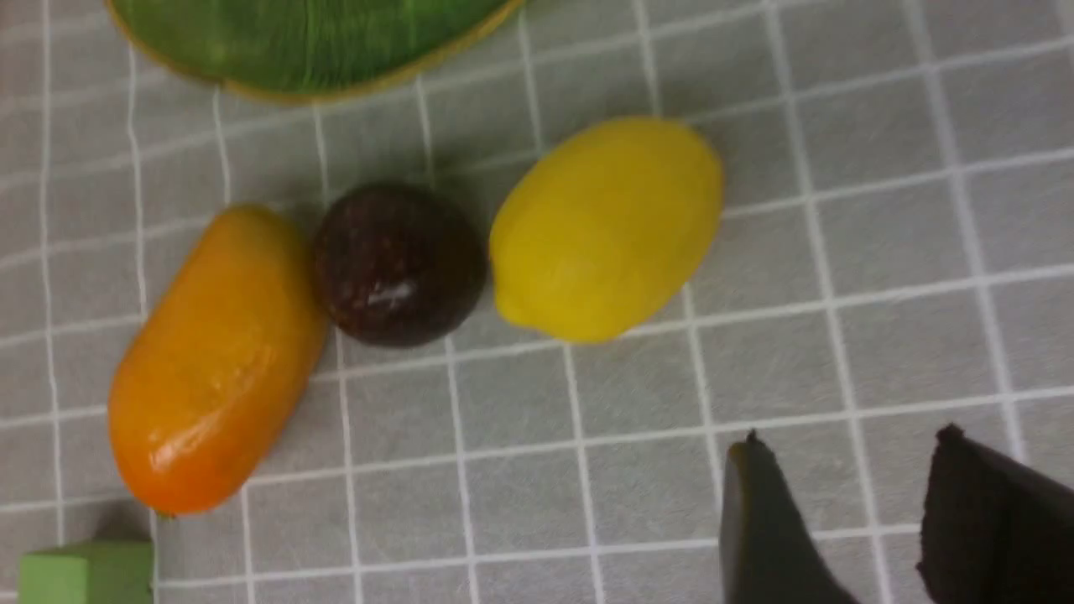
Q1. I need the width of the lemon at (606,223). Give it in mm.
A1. My estimate is 62 millimetres.

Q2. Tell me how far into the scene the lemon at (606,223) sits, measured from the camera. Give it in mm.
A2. Roughly 237 millimetres from the viewpoint.

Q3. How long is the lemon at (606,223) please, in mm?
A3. It measures roughly 87 millimetres.

